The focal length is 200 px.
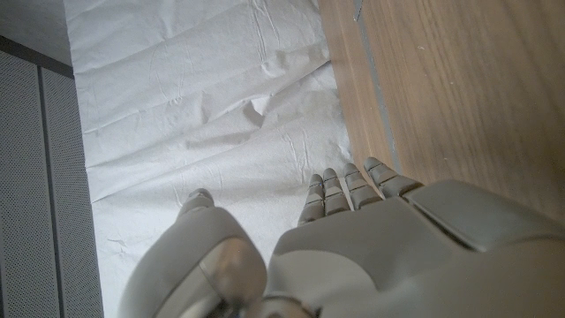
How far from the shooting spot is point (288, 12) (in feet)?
1.86

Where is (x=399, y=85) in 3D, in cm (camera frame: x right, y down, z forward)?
(11.9, -7.9, 20.1)

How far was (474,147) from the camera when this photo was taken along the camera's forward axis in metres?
0.12

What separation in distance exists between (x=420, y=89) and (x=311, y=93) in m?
0.42

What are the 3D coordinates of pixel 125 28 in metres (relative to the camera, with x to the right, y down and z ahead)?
(-0.541, -0.442, 0.672)

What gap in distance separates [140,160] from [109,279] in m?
0.37

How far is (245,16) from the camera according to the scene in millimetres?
585

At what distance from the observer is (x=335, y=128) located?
21.61 inches

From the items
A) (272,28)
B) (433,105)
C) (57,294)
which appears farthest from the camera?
(57,294)

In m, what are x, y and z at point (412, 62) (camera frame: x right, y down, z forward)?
(0.112, -0.085, 0.170)

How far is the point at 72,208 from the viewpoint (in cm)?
112.3

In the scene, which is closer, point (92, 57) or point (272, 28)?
point (272, 28)

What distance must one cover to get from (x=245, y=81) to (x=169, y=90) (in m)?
0.26

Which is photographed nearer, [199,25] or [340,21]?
[340,21]

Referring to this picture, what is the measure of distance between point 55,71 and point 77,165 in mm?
520

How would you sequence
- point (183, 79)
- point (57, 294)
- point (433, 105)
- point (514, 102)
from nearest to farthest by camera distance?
point (514, 102) < point (433, 105) < point (183, 79) < point (57, 294)

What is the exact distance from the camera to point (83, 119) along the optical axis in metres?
0.68

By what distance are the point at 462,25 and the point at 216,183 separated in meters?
0.59

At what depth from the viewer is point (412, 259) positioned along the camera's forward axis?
5.3 cm

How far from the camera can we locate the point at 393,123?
0.774 feet

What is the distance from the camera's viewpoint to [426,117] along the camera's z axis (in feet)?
0.55

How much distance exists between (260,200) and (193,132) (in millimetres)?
276

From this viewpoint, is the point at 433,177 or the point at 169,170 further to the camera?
the point at 169,170
